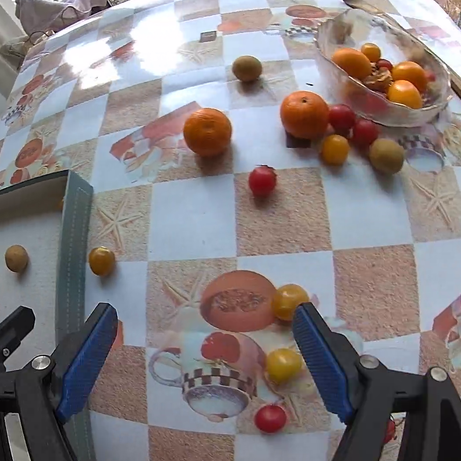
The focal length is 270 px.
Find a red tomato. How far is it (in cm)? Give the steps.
Location: (263, 178)
Opposite edges: (262, 165), (262, 196)
Span in the image = 196 - 165 = 31 px
True span: about 2.2 cm
Depth = focal length * true span / span in the image = 270 * 2.2 / 31 = 19.2 cm
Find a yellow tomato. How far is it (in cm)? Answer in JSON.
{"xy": [282, 363], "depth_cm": 14.0}
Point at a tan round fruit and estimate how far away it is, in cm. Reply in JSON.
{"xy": [246, 67], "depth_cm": 20.3}
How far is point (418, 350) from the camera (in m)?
0.131
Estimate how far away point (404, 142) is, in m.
0.170
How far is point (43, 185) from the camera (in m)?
0.218
